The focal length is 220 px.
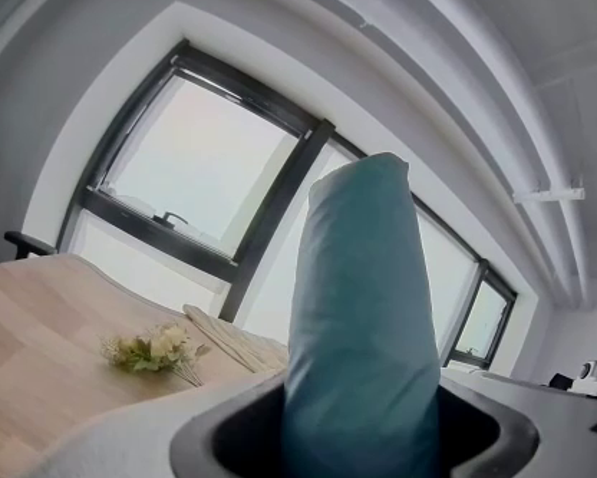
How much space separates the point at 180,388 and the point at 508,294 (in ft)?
8.923

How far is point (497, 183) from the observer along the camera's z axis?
97.5 cm

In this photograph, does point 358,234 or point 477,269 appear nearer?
point 358,234

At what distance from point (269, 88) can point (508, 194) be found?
155.3 cm

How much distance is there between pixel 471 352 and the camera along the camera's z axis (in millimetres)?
1509

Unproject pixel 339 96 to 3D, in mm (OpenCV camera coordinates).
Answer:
(152, -636, 880)

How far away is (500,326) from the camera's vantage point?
1.595 meters

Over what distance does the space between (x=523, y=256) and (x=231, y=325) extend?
219.8 centimetres

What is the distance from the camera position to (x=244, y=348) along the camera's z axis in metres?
0.632

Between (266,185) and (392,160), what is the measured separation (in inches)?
42.31

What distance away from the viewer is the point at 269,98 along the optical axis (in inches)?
41.78

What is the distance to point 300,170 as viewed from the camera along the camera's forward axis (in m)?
1.079

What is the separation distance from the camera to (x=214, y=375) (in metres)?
0.462

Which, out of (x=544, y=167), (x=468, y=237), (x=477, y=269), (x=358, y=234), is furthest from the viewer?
(x=477, y=269)

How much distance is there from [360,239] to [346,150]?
1217 mm

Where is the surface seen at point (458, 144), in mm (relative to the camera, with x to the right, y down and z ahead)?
(851, -563, 957)

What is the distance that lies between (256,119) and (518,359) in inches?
122.66

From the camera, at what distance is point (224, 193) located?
1.104m

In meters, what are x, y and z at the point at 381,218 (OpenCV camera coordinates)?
(0.040, -0.011, 0.101)

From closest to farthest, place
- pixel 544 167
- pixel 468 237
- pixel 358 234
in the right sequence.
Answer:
pixel 358 234, pixel 544 167, pixel 468 237

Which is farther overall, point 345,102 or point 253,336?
point 345,102

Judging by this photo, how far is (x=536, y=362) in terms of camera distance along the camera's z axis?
1.451 m

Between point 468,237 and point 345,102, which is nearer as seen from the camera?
point 345,102
